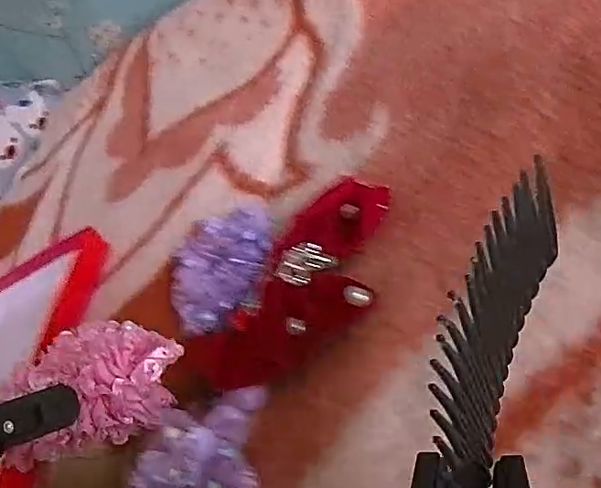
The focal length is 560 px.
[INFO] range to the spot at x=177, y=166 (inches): 18
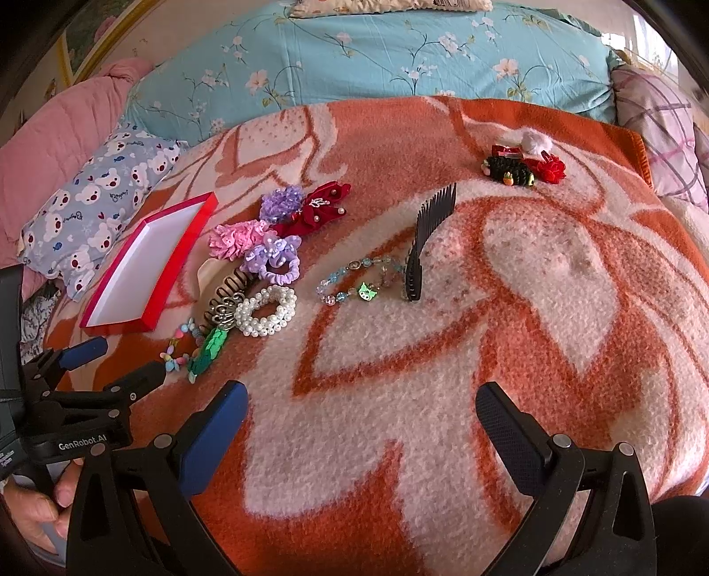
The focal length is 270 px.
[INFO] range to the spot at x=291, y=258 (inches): 11
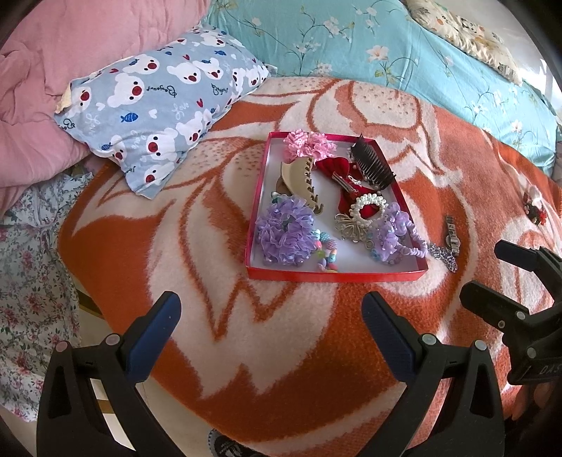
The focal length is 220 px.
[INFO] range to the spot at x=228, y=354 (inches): 8
